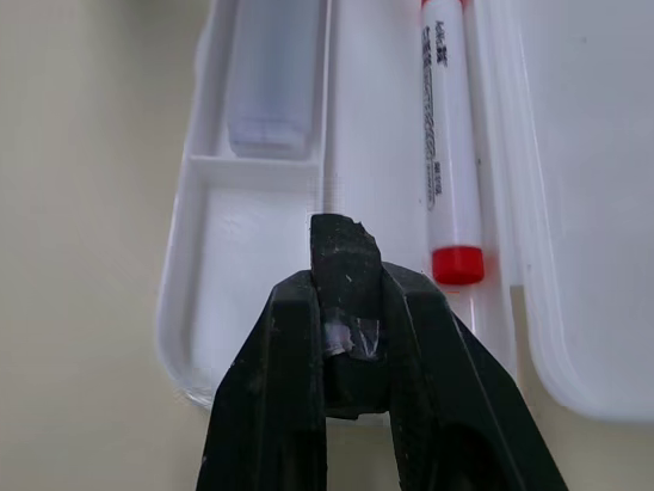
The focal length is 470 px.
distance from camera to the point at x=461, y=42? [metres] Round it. It's about 0.16 m away.
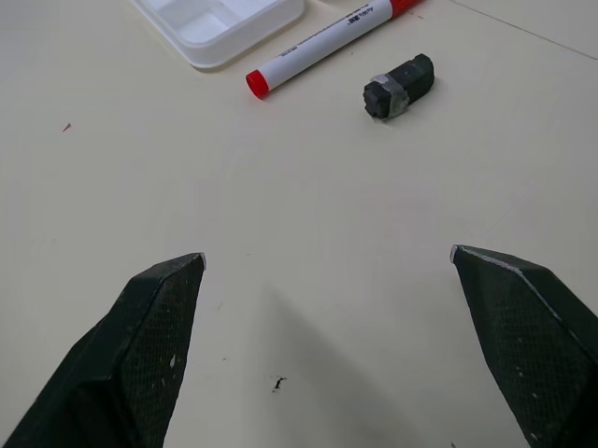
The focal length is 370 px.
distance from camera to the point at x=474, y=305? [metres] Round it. It's about 0.09 m away.
